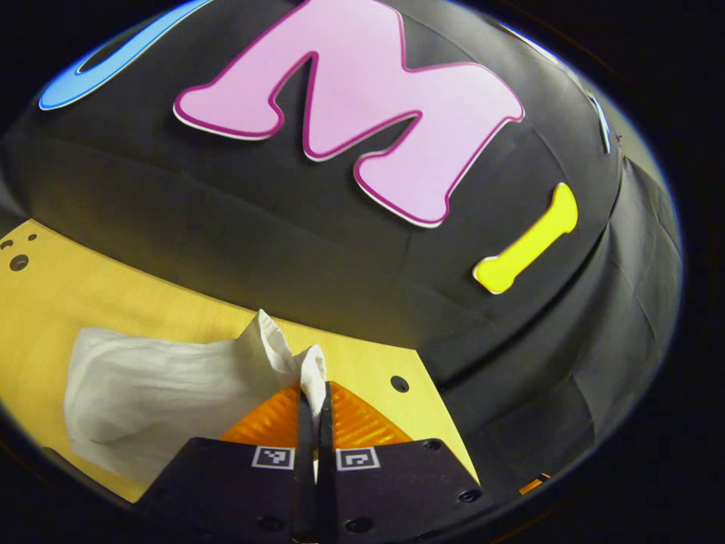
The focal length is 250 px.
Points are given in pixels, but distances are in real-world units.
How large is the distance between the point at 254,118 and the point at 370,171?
14.1 centimetres

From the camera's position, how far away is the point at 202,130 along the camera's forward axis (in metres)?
0.166

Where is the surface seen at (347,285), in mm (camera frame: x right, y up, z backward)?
(-23, -23, -376)

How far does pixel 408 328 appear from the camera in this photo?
19.83 inches

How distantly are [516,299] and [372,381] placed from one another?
40.6 centimetres

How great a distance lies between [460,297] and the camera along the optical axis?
0.454m

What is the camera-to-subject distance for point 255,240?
28.7cm

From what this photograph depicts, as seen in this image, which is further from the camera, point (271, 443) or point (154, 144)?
point (154, 144)

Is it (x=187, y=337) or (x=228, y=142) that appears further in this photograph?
(x=187, y=337)

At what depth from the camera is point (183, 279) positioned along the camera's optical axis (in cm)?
31.2

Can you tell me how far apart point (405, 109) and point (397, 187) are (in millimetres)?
109

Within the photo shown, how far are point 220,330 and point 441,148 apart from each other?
0.424 metres

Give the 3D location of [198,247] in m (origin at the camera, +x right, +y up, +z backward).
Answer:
(-0.221, 0.040, -0.272)

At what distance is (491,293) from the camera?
0.470 metres

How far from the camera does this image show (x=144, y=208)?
0.206 m

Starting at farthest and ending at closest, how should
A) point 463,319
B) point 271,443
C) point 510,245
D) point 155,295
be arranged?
point 463,319 → point 510,245 → point 155,295 → point 271,443

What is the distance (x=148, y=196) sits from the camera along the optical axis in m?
0.197
